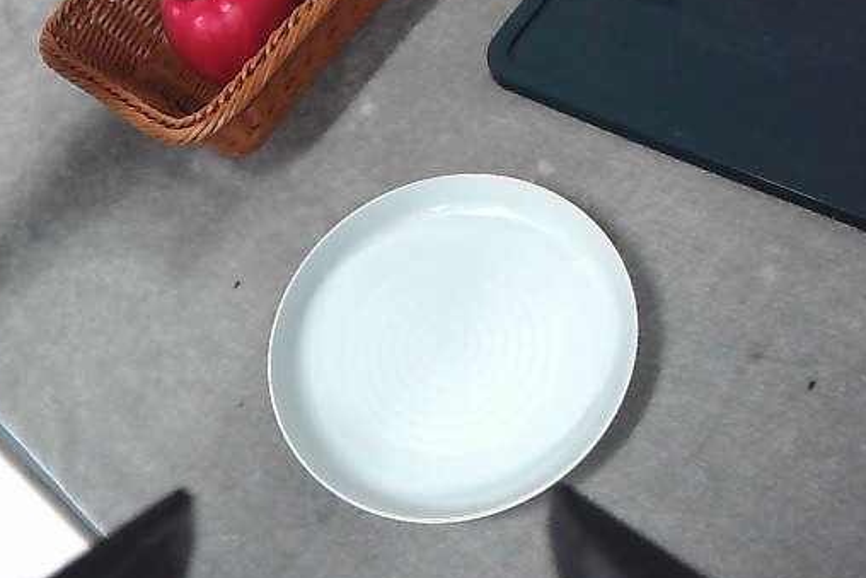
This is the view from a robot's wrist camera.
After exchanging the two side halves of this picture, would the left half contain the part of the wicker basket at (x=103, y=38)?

no

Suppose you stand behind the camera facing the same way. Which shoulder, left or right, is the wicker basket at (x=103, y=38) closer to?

left

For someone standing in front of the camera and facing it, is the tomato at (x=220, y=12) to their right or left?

right

